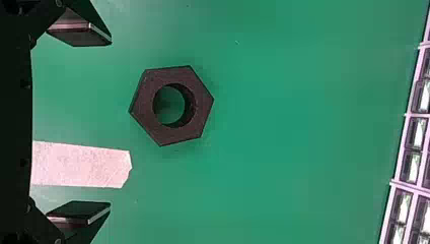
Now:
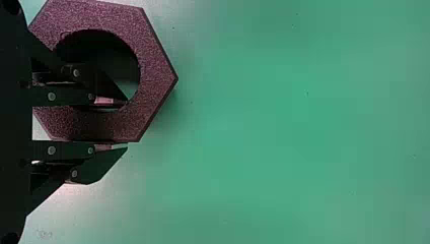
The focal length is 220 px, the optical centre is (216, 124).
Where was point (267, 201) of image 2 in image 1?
[259, 172]
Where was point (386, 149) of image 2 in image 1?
[328, 134]
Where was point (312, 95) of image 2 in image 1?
[282, 103]
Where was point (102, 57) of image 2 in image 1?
[161, 90]
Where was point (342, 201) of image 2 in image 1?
[304, 168]
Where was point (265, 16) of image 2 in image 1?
[252, 57]
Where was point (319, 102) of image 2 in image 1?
[287, 107]
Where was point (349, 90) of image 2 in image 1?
[303, 98]
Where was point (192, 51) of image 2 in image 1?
[211, 81]
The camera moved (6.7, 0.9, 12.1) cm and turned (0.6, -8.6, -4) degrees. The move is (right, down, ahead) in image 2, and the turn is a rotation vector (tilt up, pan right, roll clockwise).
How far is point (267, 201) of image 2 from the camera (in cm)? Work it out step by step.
Same point in image 1: (259, 172)
Lens distortion: small
Corrected for the turn = (259, 172) rotated by (-0.6, 8.6, 4) degrees = (291, 181)
Disparity in x = 291 - 267 = 24 px
Pixels from centre = 291 - 216 = 75 px
Depth = (focal length * move right - pixels from centre * move ahead) / disparity = (220 * 6.7 - 75 * 12.1) / 24 = (1474 - 907.5) / 24 = 566.5 / 24 = 23.6 cm
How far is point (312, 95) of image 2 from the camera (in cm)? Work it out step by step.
Same point in image 1: (282, 103)
Lens distortion: small
Corrected for the turn = (282, 103) rotated by (-0.6, 8.6, 4) degrees = (321, 110)
Disparity in y = 110 - 95 = 15 px
Pixels from centre = 110 - 124 = -14 px
Depth = (focal length * move down - pixels from centre * move ahead) / disparity = (220 * 0.9 - (-14) * 12.1) / 15 = (198 - (-169.4)) / 15 = 367.4 / 15 = 24.5 cm
